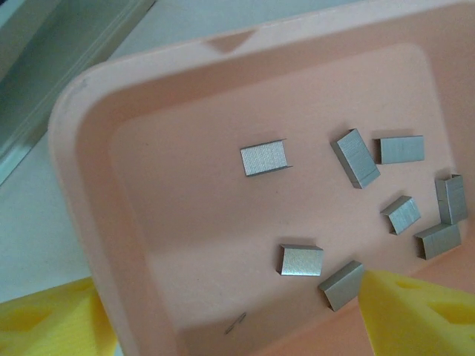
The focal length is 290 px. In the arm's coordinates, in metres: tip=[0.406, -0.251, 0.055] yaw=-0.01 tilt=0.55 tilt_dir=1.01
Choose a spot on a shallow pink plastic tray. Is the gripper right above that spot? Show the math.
Shallow pink plastic tray: at (182, 233)
Where the gripper would land: (218, 259)
Offset right in the picture ≈ -0.015 m
Offset up in the picture ≈ 0.012 m
Picture right, in the arm's axes = (cos(yaw), sin(yaw)) = (cos(-0.01), sin(-0.01)) = (1.000, -0.010)
Picture up, in the arm's axes = (-sin(yaw), cos(yaw)) = (0.010, 1.000)
Move = offset right × picture right + offset up × picture up = -0.015 × (1.000, -0.010) + 0.012 × (0.010, 1.000) = (-0.015, 0.012) m
Target = tip + move = (0.406, -0.251) + (-0.015, 0.012) = (0.391, -0.239) m
Length of the move = √((-0.015)² + 0.012²) = 0.019 m
Lined up (within 0.02 m)? 0.019 < 0.02, so yes
